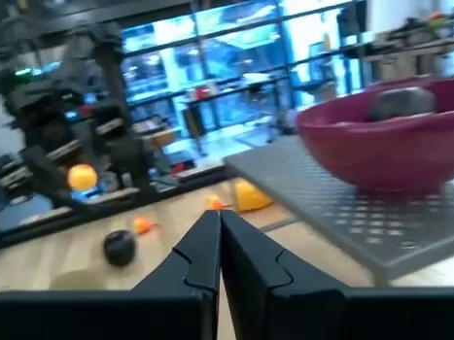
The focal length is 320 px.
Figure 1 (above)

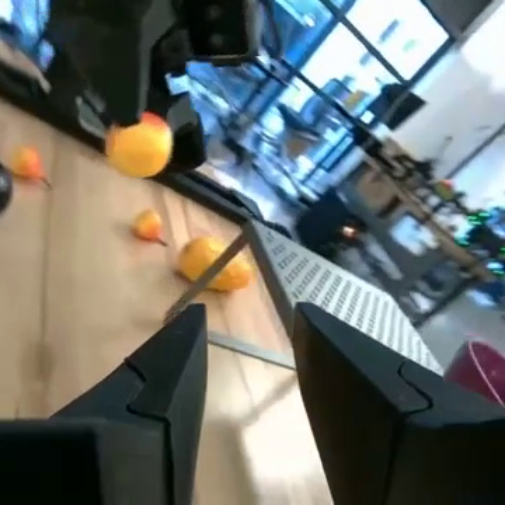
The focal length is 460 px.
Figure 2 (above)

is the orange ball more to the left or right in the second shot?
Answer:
Left.
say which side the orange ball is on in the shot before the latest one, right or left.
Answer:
Left.
